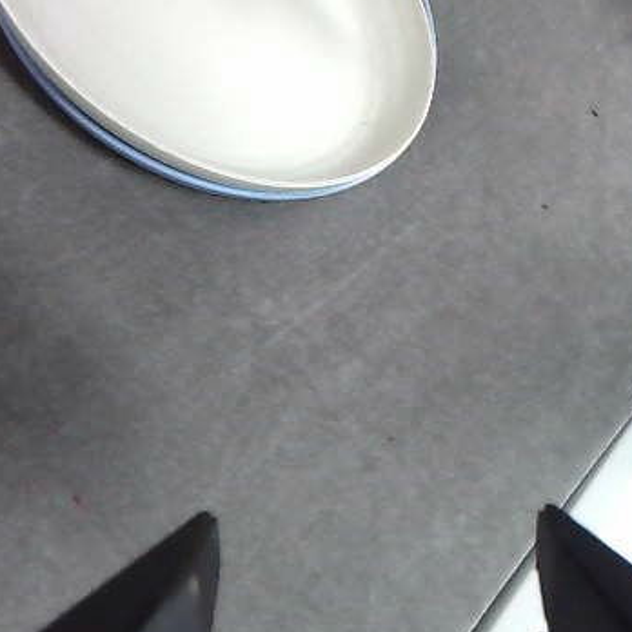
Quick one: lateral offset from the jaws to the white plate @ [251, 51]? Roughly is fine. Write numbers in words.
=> Left by two inches
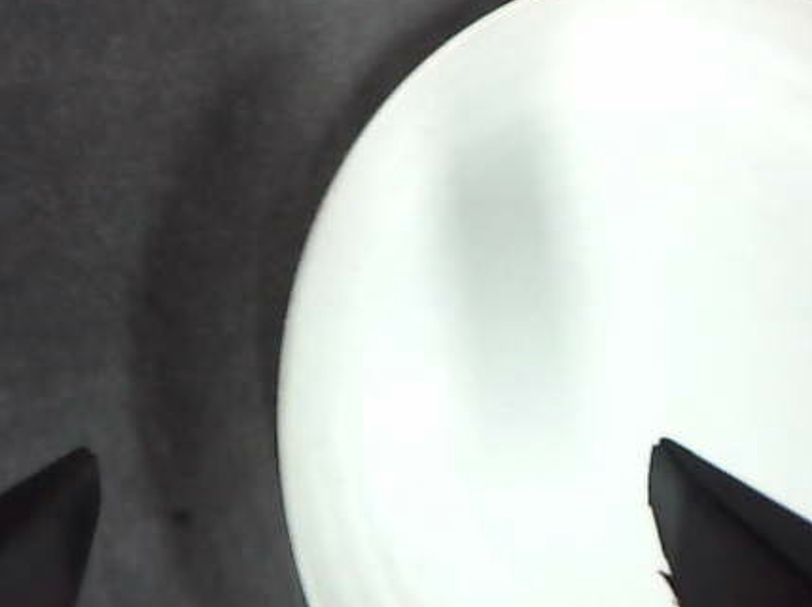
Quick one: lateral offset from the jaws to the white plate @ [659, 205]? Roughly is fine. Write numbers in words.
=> Right by three inches
